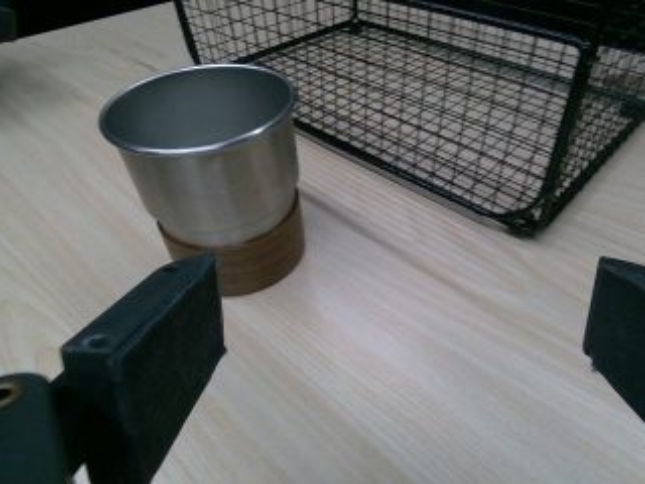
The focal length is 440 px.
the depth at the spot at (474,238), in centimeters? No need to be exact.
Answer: Approx. 23 cm.
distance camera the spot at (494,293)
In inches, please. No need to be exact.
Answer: Approx. 8 in.
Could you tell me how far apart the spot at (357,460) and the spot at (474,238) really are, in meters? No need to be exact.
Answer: Approx. 0.13 m.
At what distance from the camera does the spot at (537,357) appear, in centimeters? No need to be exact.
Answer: Approx. 18 cm.
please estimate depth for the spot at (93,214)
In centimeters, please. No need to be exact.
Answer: Approx. 27 cm.
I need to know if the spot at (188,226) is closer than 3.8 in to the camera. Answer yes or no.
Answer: No.
